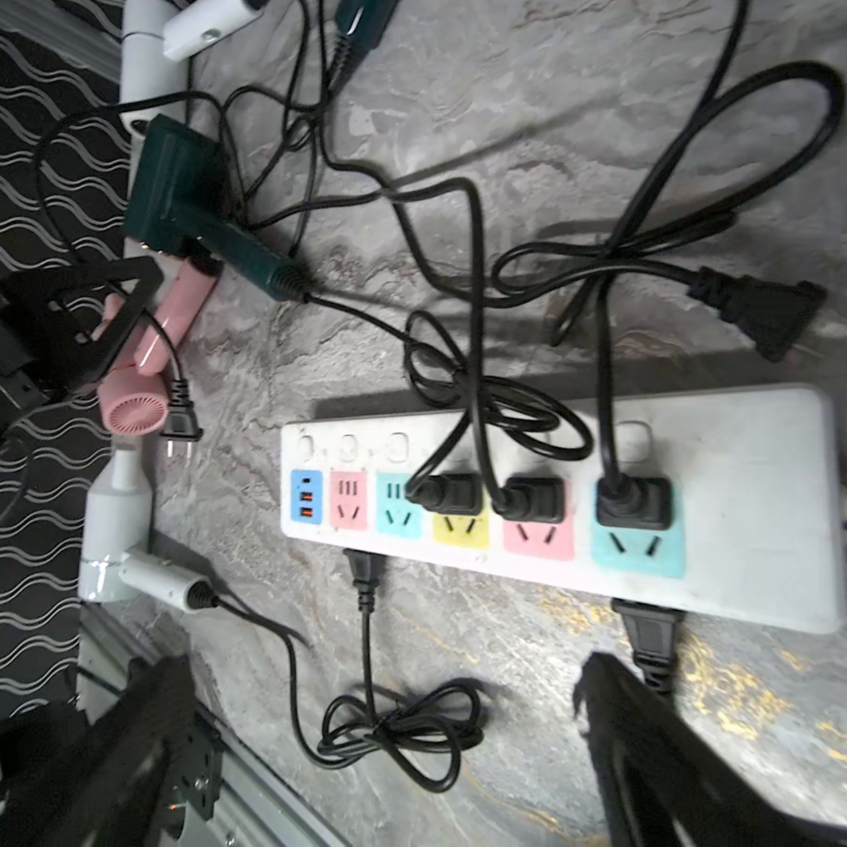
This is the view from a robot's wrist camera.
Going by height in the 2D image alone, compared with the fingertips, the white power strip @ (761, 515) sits higher.
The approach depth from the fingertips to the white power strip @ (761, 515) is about 72 millimeters.
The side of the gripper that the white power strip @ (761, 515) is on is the right.
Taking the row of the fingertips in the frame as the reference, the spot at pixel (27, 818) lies below it.
